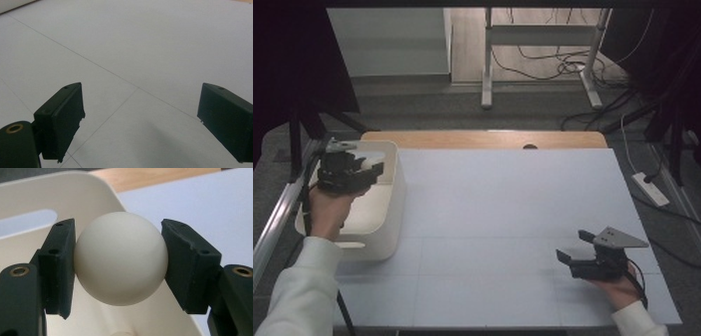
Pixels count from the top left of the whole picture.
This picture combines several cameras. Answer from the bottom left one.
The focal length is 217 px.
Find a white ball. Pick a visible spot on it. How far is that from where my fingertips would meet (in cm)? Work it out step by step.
Where the fingertips would meet: pixel (114, 246), depth ~ 10.8 cm
White ball: pixel (120, 257), depth ~ 9.5 cm
Ahead = object depth - fingertip depth = 9.5 - 10.8 = -1.3 cm
Right of the fingertips ~ 0.3 cm
Down from the fingertips ~ 0.6 cm
Distance = sqrt(ahead**2 + right**2 + down**2) = sqrt((-1.3)**2 + 0.3**2 + 0.6**2) = 1.5 cm
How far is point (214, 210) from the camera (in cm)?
38.2
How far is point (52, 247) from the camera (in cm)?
8.6
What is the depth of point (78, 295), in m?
0.285
